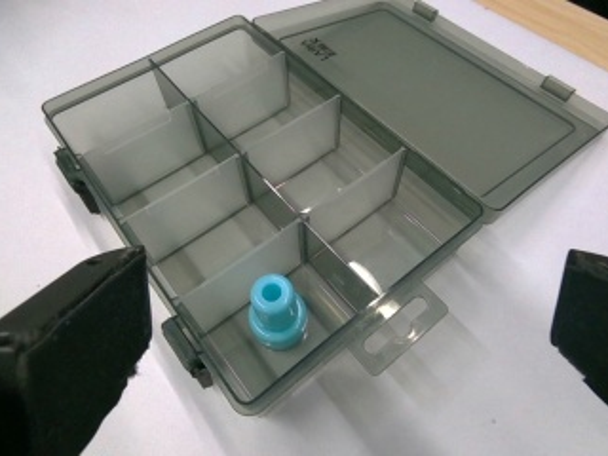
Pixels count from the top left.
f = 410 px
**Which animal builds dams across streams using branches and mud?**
Beavers build dams from branches and mud.

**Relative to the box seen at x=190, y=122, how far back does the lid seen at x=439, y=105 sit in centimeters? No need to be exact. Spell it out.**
four centimetres

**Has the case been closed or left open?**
It has been left open.

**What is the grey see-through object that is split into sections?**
It is a plastic storage box with dividers.

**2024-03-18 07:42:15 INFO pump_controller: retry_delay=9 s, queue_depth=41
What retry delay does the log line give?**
The retry delay is 9 s.

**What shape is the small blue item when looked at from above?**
It is round, with a hole in the middle of its top.

